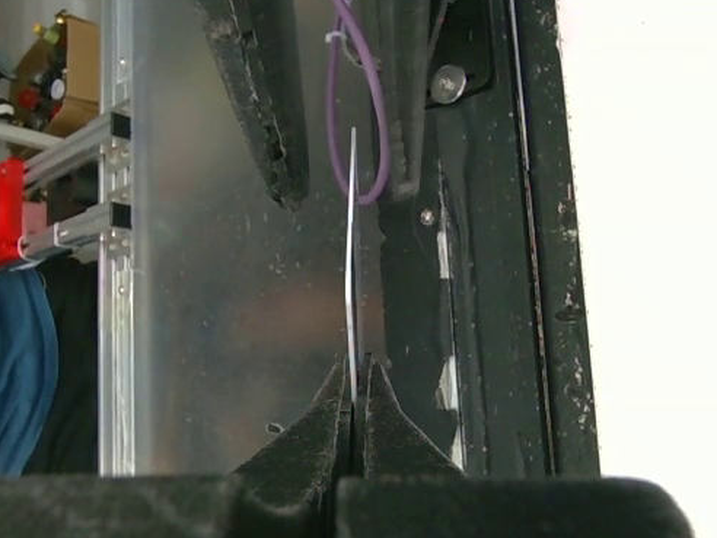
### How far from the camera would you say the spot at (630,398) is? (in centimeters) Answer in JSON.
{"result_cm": 33.3}

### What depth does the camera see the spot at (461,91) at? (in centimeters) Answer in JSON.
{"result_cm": 42.6}

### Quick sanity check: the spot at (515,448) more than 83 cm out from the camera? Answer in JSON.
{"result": false}

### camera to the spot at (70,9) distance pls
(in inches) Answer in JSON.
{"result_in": 90.8}

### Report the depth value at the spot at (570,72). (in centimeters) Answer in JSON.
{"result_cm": 38.0}

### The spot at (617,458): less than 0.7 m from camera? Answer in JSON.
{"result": true}

